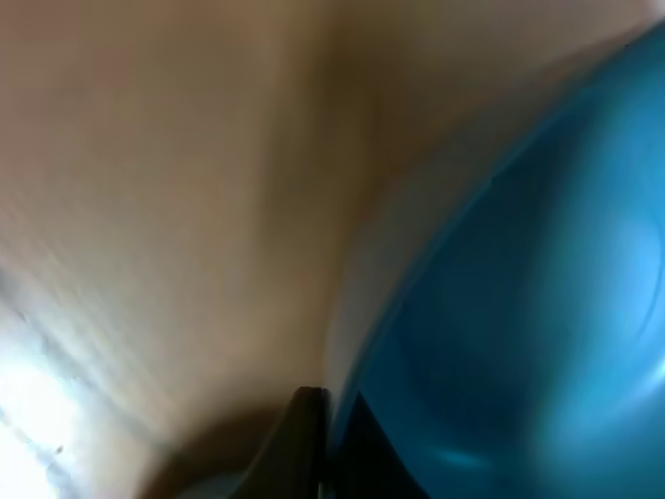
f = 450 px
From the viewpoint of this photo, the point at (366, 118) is 0.303 m away.
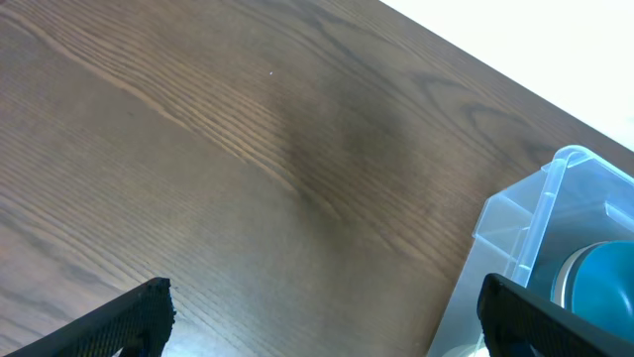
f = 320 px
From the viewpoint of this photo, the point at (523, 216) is 0.333 m away.
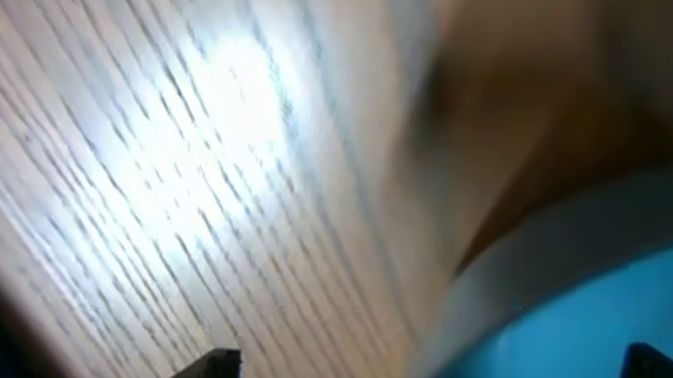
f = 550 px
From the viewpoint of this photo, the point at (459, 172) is 0.143 m away.
